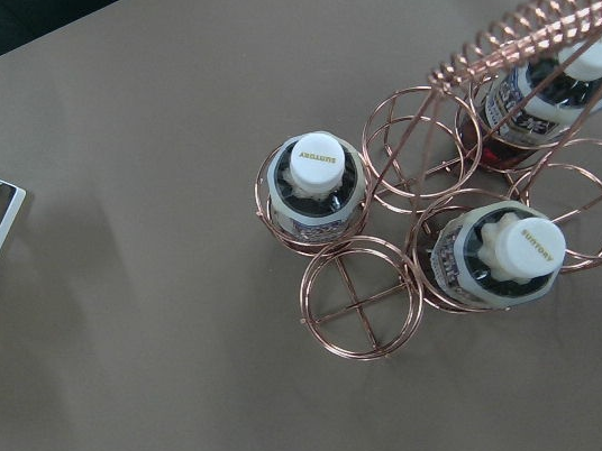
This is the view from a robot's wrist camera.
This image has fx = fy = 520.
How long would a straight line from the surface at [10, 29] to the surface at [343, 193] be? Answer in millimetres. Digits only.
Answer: 502
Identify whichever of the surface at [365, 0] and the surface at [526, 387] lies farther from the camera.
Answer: surface at [365, 0]
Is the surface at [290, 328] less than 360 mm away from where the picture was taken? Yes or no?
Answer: No
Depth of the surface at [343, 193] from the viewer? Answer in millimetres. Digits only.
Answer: 321
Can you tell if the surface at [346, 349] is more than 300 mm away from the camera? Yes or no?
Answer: Yes
